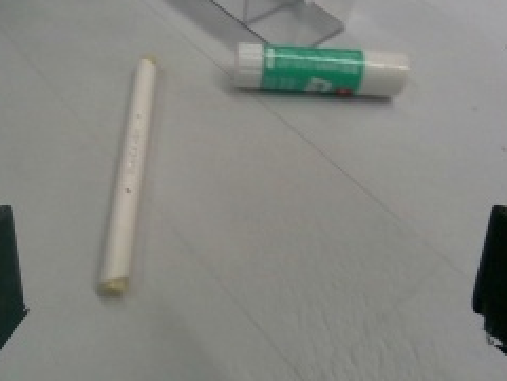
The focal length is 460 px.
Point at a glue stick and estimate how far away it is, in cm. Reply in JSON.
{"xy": [341, 73], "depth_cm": 25.6}
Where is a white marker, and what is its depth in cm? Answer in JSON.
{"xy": [127, 183], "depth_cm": 22.1}
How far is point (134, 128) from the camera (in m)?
0.24
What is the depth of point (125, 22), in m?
0.31
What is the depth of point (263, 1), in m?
0.29
